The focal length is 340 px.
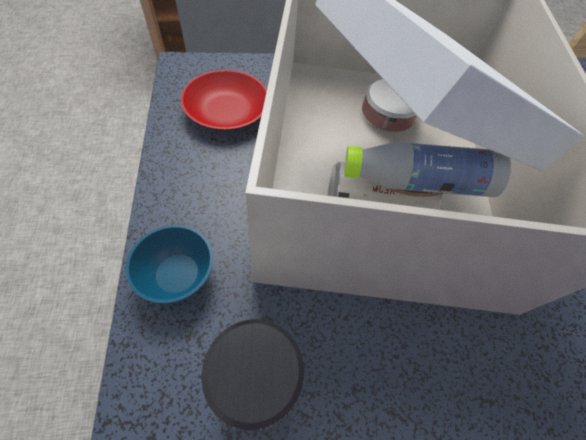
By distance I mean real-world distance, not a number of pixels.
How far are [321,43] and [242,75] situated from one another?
13.8 cm

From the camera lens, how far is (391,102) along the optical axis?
0.485 meters

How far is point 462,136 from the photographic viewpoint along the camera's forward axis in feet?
0.824

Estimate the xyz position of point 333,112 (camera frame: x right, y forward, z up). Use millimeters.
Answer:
(62, 516, 165)

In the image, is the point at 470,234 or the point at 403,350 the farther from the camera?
the point at 403,350

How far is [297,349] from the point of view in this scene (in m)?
0.225

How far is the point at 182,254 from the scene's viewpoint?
0.376 metres

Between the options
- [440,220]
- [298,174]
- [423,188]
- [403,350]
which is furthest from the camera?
[298,174]

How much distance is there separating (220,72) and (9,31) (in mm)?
2158

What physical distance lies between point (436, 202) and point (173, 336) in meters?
0.310

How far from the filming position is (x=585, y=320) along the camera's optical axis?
377 mm

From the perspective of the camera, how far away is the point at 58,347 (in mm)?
1074

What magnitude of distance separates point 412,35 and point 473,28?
1.132 ft

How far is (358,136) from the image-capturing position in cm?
49.4

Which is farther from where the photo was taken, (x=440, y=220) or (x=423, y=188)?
(x=423, y=188)

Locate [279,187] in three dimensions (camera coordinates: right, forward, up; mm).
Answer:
(-18, 435, 42)

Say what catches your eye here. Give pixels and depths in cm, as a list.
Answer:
- can [387, 108]: 47.7 cm
- bowl [224, 99]: 51.1 cm
- bottle [431, 168]: 29.9 cm

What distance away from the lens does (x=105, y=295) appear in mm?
1170
